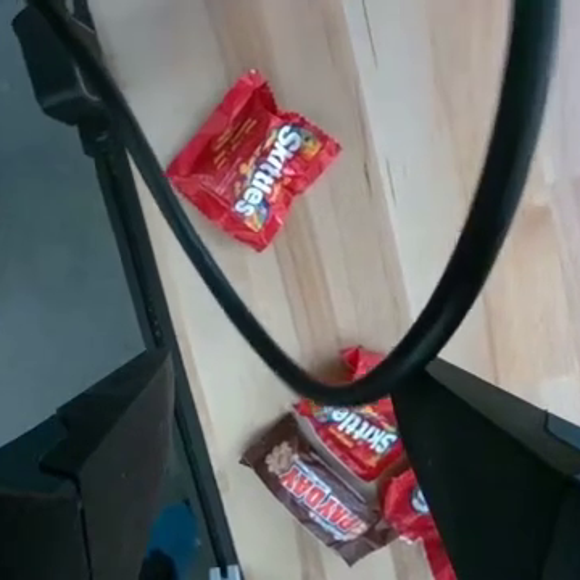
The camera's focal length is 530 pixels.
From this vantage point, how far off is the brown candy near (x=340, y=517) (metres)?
about 0.308 metres

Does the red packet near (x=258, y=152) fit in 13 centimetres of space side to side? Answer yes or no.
yes

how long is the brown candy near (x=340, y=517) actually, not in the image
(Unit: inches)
about 3.8 inches

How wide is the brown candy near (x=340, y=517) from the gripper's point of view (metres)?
about 0.034 metres

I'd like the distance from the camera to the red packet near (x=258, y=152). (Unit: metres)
about 0.287 metres

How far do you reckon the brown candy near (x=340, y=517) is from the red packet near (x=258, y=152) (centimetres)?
about 21.7 centimetres

